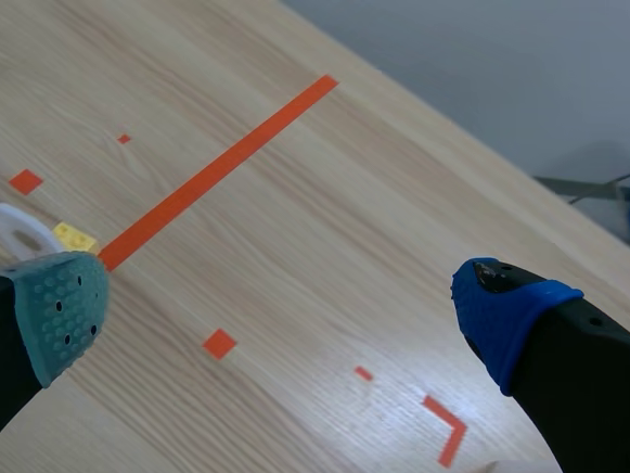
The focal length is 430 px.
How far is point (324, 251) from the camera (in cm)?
40.0
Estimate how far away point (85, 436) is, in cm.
28.6
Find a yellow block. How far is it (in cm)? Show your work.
Pixel: (75, 234)
Edge pixels: (53, 229), (94, 252)
Span in the image = sqrt((94 - 53)**2 + (252 - 229)**2) = 47 px
Physical span ~ 3.7 cm
Depth = focal length * physical span / span in the image = 430 * 3.7 / 47 = 33.9 cm
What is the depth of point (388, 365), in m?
0.367
